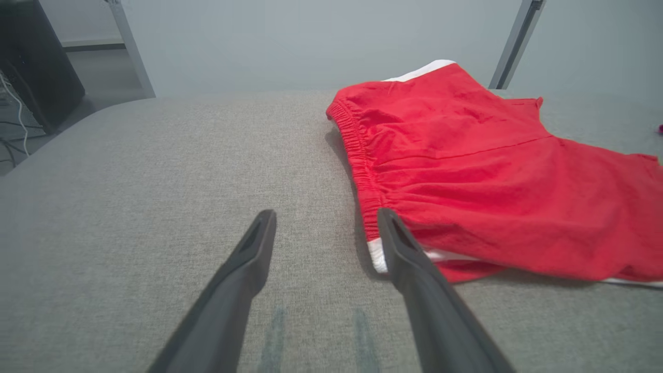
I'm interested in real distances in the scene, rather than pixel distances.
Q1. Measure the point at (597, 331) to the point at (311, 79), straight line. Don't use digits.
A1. seven hundred six millimetres

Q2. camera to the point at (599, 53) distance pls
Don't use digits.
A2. six hundred eighty-seven millimetres

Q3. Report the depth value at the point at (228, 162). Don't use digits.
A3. two hundred forty-five millimetres

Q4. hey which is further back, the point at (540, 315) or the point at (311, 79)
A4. the point at (311, 79)

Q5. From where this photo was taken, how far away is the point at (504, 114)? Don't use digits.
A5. three hundred three millimetres

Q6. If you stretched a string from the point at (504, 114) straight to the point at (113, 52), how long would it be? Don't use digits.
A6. three thousand ninety millimetres

